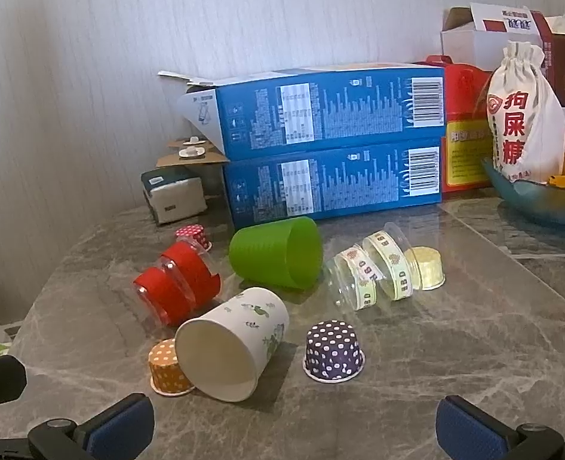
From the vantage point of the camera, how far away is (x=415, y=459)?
0.244m

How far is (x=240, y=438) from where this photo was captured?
282mm

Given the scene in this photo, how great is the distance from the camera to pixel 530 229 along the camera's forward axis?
0.516m

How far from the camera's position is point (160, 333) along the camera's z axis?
41.7cm

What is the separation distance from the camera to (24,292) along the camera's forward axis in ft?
2.774

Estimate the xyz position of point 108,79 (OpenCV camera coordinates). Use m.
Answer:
(-0.316, -0.282, 0.743)

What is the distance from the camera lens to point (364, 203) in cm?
62.1

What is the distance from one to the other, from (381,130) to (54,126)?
1.927ft

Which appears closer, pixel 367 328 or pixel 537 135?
pixel 367 328

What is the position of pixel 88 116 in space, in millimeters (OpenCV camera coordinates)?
(-357, -219, 759)

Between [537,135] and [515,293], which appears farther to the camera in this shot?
[537,135]

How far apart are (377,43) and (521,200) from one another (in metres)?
0.459

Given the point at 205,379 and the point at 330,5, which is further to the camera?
the point at 330,5

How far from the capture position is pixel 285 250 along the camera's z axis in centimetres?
42.6

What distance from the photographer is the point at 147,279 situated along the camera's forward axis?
16.04 inches

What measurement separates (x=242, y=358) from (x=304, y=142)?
0.349 meters

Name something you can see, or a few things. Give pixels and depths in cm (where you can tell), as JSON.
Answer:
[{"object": "cloth bag", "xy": [519, 112], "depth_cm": 48.5}, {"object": "red-banded clear cup", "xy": [176, 286]}, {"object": "green cup", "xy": [278, 259], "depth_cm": 43.2}, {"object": "white paper cup", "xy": [233, 346], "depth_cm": 29.8}]

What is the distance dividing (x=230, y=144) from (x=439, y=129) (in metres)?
0.288
